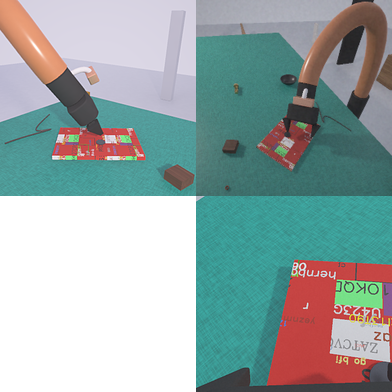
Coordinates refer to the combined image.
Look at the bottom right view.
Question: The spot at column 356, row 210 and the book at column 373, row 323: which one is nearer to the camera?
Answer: the book at column 373, row 323

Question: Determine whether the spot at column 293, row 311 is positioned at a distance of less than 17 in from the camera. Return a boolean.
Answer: true

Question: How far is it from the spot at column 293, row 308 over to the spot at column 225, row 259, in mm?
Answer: 111 mm

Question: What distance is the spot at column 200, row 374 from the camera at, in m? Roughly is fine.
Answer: 0.17 m

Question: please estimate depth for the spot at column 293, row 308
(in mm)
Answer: 175 mm

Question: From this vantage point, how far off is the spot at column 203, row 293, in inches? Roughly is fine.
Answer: 8 in

